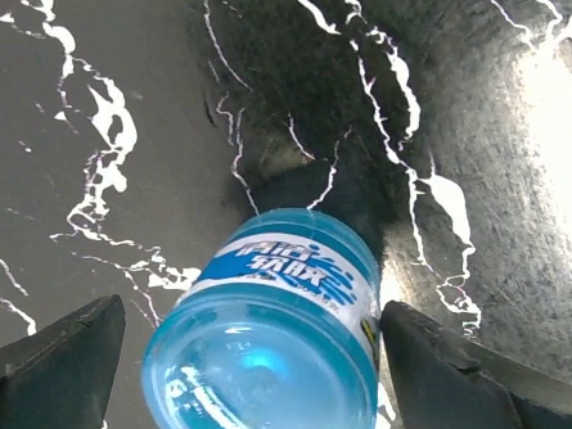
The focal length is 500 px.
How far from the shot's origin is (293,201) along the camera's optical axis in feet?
0.60

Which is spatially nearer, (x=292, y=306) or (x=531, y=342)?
(x=292, y=306)

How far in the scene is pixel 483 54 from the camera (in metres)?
0.16

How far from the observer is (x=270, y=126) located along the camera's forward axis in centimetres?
17.7

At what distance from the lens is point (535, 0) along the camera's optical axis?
15.0cm

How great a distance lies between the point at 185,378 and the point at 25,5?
14.6cm

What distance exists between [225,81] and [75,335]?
103 mm

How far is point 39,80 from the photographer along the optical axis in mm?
188

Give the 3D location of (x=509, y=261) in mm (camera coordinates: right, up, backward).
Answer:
(77, -16, -176)

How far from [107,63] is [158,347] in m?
0.11

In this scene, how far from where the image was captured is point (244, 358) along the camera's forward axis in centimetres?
12.2

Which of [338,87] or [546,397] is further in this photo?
[338,87]

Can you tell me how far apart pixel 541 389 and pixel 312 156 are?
0.11 m

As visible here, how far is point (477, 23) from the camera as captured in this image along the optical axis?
15.5 cm

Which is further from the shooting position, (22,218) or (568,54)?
(22,218)

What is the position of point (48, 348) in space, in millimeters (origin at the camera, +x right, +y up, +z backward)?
(-47, -27, -96)

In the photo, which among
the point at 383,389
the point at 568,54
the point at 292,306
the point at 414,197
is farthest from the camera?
the point at 383,389

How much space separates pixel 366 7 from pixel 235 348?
0.11m

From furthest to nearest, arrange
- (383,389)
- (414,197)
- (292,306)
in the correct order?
1. (383,389)
2. (414,197)
3. (292,306)

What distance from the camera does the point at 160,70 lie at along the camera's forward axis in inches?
6.99

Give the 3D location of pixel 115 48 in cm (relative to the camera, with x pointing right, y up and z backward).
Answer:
(-6.1, 5.9, -17.8)

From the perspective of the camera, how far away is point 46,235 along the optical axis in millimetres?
211

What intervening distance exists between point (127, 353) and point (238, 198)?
0.10 meters
